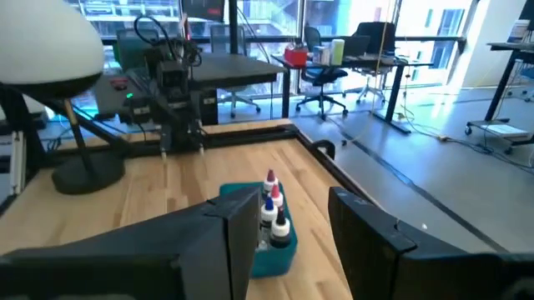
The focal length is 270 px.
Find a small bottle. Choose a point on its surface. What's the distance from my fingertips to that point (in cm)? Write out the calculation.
Where the fingertips would meet: pixel (298, 197), depth: about 10.9 cm
Small bottle: pixel (280, 237), depth: about 40.7 cm
Forward = object depth - fingertip depth = 40.7 - 10.9 = 29.8 cm
Right of the fingertips: about 0.3 cm
Down from the fingertips: about 11.2 cm
Total distance = sqrt(forward^2 + right^2 + down^2) = sqrt(29.8^2 + 0.3^2 + 11.2^2) = 31.8 cm
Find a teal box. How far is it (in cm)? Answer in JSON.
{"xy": [273, 259], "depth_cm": 41.2}
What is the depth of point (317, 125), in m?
3.20
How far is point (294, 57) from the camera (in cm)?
240.1
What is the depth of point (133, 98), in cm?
52.4
